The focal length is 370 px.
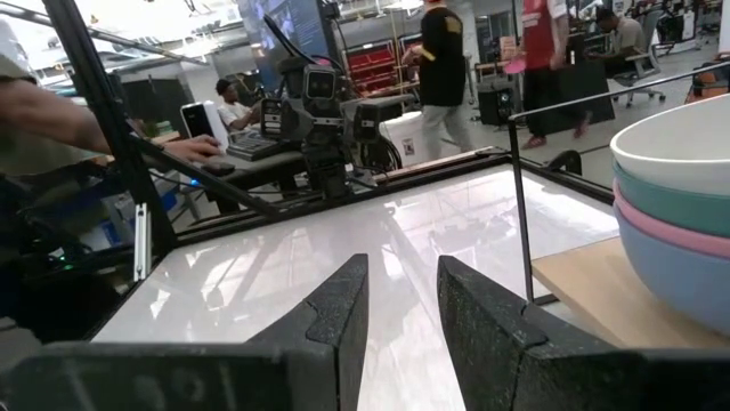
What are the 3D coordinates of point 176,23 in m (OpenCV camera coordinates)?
(-1.921, -1.843, 3.653)

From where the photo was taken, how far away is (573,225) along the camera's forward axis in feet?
1.572

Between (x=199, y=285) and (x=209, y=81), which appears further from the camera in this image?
(x=209, y=81)

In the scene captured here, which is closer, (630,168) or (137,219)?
(630,168)

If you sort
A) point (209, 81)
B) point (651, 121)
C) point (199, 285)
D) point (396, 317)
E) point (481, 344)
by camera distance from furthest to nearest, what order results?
point (209, 81)
point (199, 285)
point (396, 317)
point (651, 121)
point (481, 344)

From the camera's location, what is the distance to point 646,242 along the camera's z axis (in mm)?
207

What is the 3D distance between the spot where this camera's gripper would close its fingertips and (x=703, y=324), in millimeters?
200

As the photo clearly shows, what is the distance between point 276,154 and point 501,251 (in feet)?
3.177

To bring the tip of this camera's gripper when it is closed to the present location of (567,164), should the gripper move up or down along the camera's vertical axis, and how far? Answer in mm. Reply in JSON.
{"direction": "up", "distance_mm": 97}

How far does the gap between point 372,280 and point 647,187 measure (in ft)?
1.062

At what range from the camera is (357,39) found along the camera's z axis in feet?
13.433

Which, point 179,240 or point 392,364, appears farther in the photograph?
point 179,240

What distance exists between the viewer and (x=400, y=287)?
1.398 ft

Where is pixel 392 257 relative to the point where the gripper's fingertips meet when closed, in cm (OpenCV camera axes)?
(2.5, 5.1, 40.7)

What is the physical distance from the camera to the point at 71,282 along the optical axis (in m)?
0.796

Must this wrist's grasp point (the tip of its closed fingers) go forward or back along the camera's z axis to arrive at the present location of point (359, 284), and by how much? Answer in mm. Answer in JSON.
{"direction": "back", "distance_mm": 26}

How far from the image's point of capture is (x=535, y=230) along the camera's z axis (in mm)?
491

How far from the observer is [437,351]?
1.018ft

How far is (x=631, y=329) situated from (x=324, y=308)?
235mm

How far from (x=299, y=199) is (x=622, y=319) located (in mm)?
693

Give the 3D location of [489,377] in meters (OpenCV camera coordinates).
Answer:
(0.023, 0.032, 0.068)

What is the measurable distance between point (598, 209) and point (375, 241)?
1.055 feet

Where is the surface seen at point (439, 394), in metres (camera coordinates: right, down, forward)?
(0.052, 0.136, 0.267)

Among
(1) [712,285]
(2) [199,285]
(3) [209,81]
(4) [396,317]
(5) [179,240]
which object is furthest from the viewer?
(3) [209,81]

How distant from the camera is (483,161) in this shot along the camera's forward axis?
2.790 feet

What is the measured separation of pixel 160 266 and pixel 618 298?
731mm

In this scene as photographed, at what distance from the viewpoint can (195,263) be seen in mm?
684
